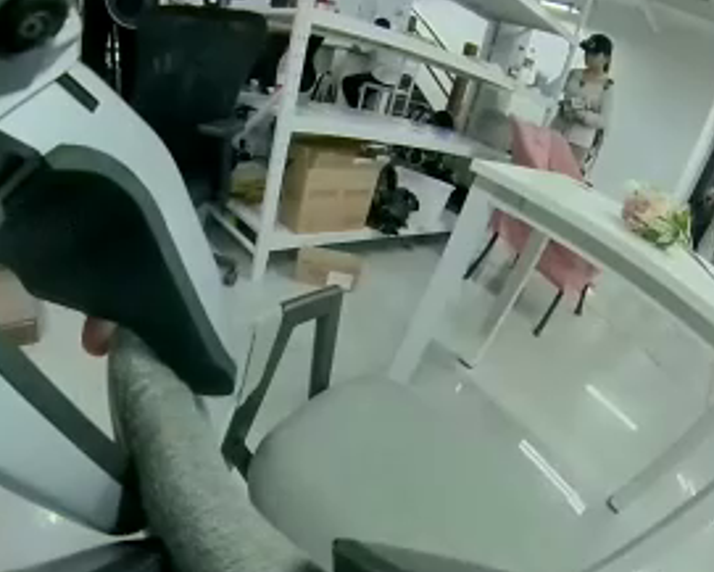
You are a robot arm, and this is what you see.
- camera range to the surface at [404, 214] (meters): 2.0
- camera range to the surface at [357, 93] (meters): 4.3
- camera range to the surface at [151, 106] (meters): 1.3
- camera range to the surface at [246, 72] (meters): 1.3
